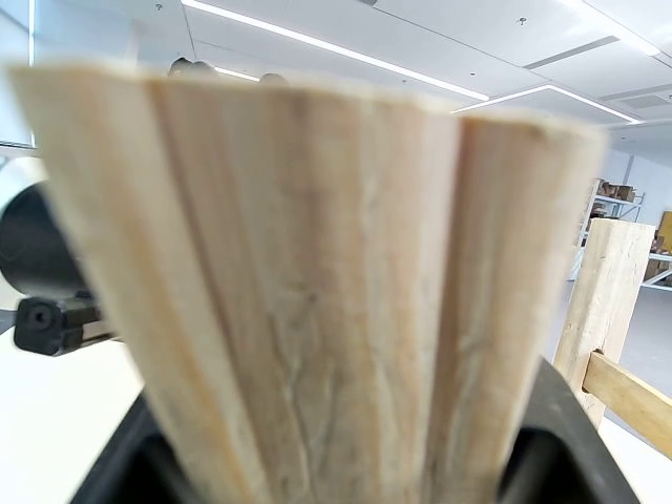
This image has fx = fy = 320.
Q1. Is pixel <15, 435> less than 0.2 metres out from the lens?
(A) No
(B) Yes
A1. A

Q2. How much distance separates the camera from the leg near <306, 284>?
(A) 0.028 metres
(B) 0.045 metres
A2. B

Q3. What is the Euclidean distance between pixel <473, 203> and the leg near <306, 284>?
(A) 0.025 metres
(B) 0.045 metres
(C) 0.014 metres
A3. A

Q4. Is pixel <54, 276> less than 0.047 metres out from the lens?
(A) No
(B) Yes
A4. A

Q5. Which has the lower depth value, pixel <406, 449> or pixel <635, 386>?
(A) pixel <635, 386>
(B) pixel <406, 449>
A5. B

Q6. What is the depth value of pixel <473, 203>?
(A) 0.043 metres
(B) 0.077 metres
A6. A

